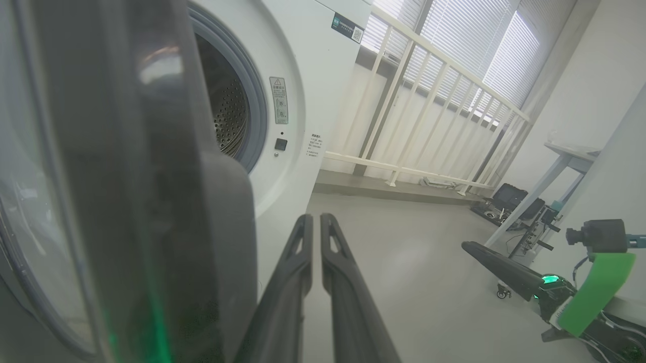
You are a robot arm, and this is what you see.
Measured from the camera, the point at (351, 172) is 194.6 centimeters away.
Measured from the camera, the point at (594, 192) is 101.3 centimeters away.
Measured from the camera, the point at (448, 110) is 187.0 centimeters away.
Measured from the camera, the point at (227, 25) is 36.1 centimeters away.
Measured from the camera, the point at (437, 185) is 226.8 centimeters away.
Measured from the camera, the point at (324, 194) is 159.1 centimeters away.
